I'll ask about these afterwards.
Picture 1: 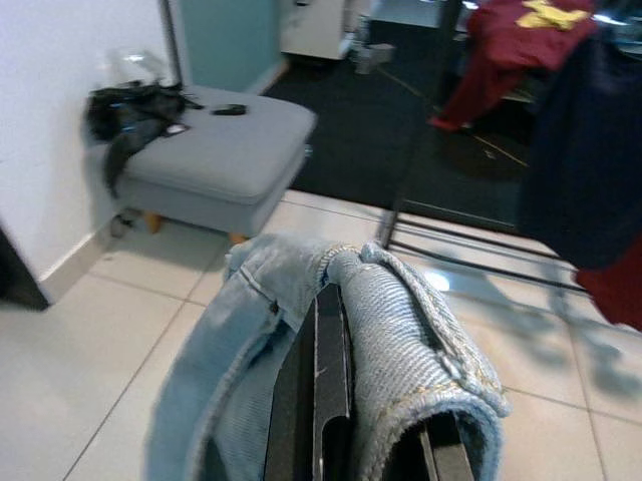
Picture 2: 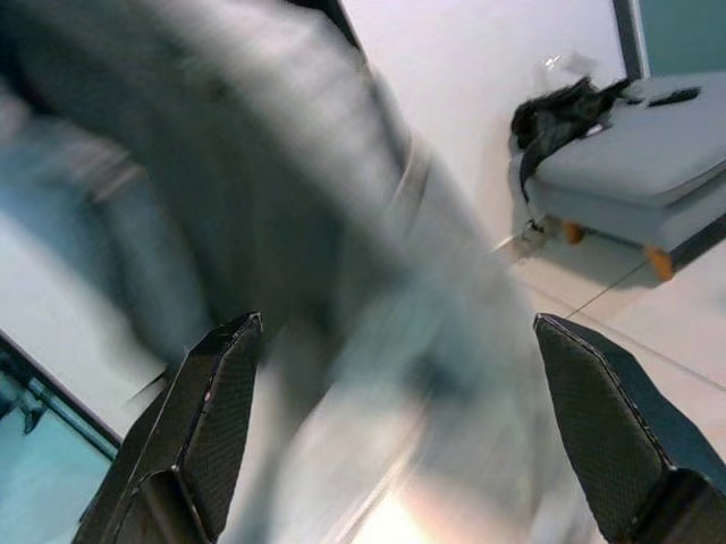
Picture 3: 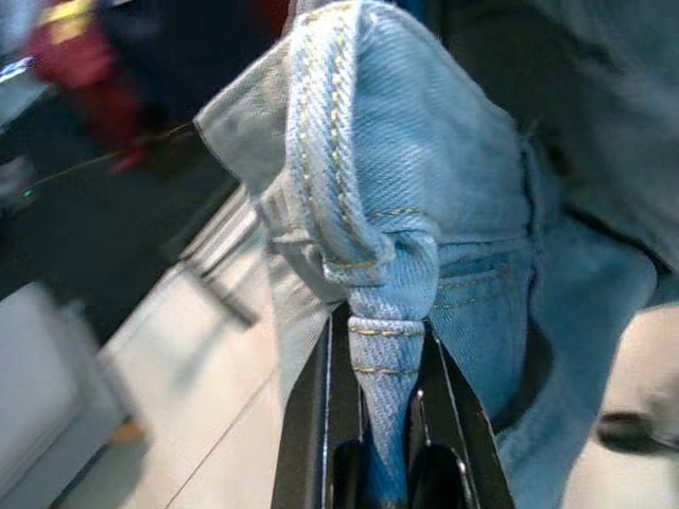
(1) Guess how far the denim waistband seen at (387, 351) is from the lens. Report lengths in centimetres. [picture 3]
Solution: 7.2 cm
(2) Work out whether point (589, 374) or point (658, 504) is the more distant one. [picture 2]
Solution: point (589, 374)
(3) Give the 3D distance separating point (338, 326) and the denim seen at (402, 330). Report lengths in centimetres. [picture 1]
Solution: 1.3 cm
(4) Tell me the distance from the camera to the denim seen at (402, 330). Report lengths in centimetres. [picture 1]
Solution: 7.5 cm
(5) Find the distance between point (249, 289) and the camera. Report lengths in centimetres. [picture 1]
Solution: 14.1 cm
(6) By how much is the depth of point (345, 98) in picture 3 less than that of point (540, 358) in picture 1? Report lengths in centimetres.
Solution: 100.0 cm
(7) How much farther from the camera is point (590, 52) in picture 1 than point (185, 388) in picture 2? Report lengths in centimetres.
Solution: 76.2 cm
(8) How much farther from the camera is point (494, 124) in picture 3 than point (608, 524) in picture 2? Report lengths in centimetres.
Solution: 4.1 cm
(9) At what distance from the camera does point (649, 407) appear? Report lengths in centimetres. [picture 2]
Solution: 7.4 cm
